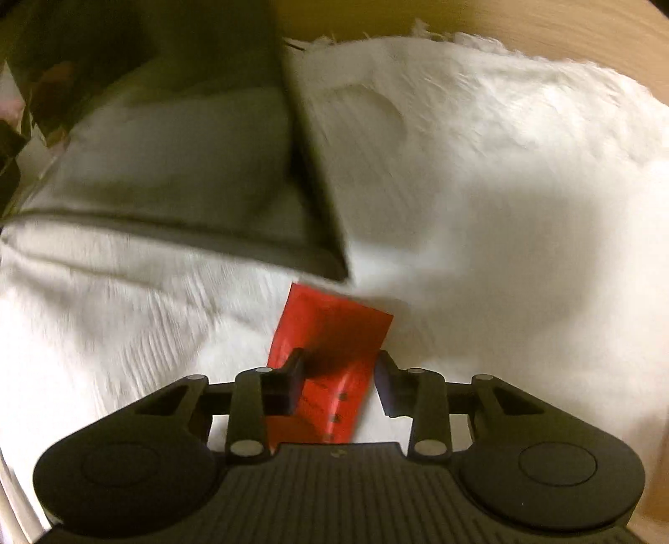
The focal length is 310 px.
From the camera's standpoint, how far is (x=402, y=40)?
0.362 feet

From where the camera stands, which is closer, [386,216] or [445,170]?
[445,170]

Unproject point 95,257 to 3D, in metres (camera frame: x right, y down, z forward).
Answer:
(-0.216, -0.026, 0.218)

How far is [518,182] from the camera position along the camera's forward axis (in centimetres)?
13.0

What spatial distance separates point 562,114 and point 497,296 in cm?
10.1

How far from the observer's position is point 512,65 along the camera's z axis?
0.323ft

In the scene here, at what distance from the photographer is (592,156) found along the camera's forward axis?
108mm

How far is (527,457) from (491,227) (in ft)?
0.400

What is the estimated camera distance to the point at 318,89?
0.418ft

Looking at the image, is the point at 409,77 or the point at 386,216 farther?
the point at 386,216

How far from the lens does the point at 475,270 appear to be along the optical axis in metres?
0.155

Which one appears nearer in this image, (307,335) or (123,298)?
(307,335)

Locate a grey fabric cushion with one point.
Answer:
[188, 180]

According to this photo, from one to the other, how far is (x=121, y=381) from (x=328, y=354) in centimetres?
14.5

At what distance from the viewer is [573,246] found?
135 mm

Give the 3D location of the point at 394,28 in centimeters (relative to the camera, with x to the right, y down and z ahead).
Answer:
(3.0, -14.1, 12.7)

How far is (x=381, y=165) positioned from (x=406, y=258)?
52 mm

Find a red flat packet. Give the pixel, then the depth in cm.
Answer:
(330, 352), 13.0 cm

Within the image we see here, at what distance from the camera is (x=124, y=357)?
0.554 ft
